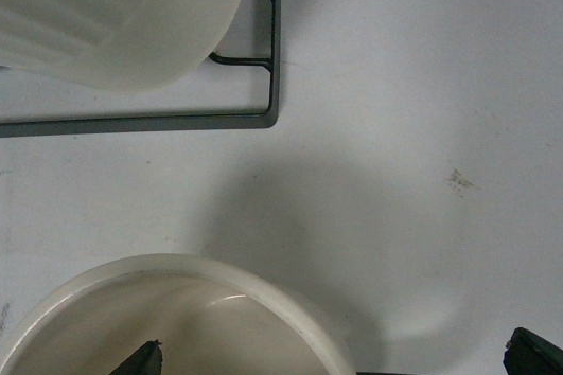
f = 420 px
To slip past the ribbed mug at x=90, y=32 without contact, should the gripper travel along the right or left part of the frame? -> right
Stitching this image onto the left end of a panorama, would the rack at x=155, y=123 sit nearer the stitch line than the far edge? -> no
